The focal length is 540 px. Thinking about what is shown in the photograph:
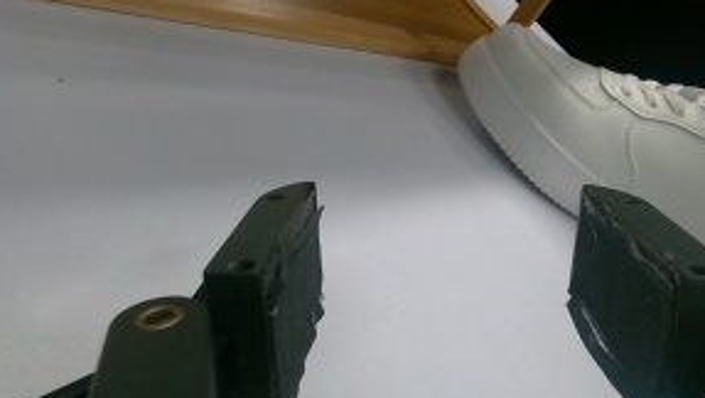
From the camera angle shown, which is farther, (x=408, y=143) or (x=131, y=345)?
(x=408, y=143)

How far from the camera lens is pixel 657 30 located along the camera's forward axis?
3.755 ft

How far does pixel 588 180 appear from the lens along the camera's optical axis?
11.79 inches

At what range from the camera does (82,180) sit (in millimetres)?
176

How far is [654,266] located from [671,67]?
1.281 metres

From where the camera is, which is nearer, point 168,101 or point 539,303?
point 168,101

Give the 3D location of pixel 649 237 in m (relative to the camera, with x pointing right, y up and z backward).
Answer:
(0.049, -0.006, -0.083)

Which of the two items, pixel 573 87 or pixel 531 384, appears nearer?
pixel 531 384

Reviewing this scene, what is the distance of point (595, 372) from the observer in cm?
22.7

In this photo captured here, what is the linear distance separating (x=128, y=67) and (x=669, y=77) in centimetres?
123.0

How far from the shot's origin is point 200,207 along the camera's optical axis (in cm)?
19.0

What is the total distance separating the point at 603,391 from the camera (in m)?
0.220

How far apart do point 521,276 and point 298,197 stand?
18.0 cm

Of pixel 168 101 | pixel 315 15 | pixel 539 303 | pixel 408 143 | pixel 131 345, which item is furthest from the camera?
pixel 315 15

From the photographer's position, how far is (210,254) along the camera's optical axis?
17.8 cm

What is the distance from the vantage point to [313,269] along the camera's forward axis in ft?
0.342

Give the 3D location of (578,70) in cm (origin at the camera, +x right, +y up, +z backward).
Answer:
(14.1, 8.0, -32.2)

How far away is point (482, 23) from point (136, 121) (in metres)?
0.378

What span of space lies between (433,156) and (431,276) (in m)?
0.091

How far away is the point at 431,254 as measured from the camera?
0.231 metres

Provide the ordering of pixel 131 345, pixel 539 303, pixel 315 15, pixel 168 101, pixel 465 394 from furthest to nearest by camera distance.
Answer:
pixel 315 15 > pixel 539 303 > pixel 168 101 > pixel 465 394 > pixel 131 345

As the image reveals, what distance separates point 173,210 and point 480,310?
126 mm

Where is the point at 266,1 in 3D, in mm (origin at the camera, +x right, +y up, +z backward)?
(-46, 108, -306)
